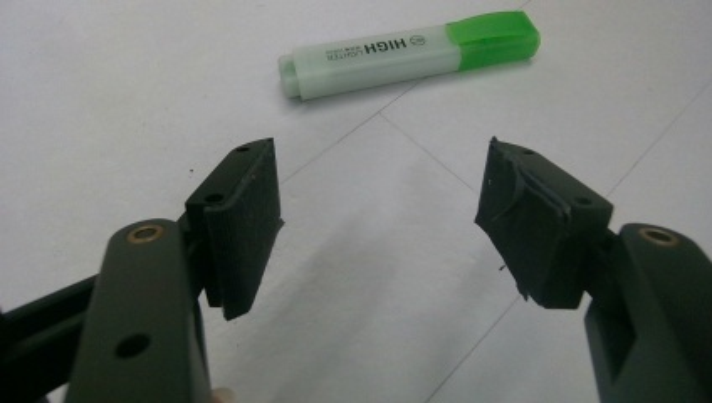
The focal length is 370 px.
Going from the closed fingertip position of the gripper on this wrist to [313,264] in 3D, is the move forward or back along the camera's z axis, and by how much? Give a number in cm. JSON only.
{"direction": "forward", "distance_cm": 2.5}

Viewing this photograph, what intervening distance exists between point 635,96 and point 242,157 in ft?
0.58

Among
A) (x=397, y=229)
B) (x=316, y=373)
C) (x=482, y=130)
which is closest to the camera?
(x=316, y=373)

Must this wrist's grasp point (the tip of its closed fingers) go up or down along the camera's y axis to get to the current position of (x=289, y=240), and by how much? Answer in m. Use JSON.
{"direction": "down", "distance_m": 0.019}

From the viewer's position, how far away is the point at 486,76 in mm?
174

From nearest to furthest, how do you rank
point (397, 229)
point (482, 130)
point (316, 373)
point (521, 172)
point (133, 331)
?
point (133, 331)
point (521, 172)
point (316, 373)
point (397, 229)
point (482, 130)

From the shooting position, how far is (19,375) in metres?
0.06

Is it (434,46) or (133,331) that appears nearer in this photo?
(133,331)

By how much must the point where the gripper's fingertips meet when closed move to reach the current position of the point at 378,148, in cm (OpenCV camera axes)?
(0.5, -1.8, 4.8)

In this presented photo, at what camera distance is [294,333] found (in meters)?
0.12

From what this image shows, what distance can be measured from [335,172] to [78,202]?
0.11m

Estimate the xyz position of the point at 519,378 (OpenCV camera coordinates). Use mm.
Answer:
(51, 55, 113)

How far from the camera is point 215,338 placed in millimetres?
122

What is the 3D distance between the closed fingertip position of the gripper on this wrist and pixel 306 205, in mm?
44

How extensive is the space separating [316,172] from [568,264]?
100 millimetres

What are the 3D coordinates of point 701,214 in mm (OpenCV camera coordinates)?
(132, 5, 138)

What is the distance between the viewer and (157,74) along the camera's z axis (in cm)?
18.0

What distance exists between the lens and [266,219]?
0.10m

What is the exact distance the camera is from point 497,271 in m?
0.13

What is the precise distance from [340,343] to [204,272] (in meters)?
0.06

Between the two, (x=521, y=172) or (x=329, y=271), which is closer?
(x=521, y=172)

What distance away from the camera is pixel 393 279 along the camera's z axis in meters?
0.13

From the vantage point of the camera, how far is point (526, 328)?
0.12 metres

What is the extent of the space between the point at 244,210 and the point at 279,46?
133 mm

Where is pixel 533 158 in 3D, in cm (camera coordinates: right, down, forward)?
(4.6, -1.1, 9.4)

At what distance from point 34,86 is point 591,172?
0.26 m

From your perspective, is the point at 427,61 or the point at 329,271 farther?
the point at 427,61
